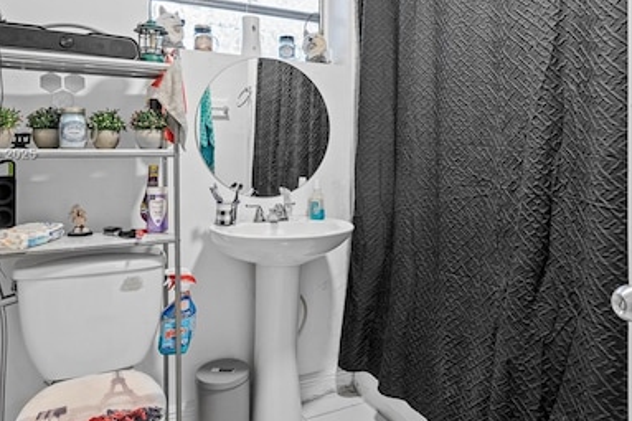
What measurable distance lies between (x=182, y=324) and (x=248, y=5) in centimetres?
147

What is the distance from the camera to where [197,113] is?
210 cm

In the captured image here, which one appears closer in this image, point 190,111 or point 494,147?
point 494,147

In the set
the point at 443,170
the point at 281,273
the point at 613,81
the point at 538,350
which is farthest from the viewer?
the point at 281,273

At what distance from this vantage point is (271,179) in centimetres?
226

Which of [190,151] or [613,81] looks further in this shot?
[190,151]

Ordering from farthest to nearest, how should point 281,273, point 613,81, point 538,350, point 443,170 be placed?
point 281,273 > point 443,170 > point 538,350 > point 613,81

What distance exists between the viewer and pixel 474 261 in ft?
5.19

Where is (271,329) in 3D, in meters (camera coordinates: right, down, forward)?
(-0.18, 0.48, 2.07)

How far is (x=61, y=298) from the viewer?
168cm

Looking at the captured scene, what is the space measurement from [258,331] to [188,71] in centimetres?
113

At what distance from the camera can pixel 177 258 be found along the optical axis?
5.83 ft

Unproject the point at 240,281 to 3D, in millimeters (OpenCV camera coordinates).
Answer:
(-329, 303, 2224)

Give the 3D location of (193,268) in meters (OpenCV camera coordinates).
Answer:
(-0.51, 0.23, 2.14)

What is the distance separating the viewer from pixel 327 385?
2446mm

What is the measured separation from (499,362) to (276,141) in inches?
52.6

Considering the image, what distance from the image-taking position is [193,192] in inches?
83.1

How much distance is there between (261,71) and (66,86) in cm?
78

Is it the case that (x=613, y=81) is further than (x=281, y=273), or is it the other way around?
(x=281, y=273)

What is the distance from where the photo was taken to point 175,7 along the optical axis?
7.08 feet

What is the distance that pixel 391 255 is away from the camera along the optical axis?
6.76 feet

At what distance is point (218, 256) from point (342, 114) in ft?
2.88

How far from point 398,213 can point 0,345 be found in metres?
1.53
